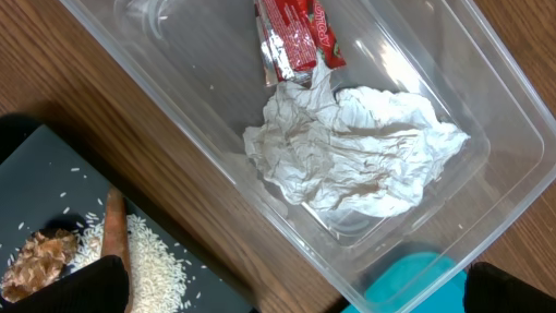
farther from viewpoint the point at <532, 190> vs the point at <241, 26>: The point at <241, 26>
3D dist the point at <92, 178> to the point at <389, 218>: 26.8 centimeters
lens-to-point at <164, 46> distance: 29.9 centimeters
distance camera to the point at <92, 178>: 31.1 centimeters
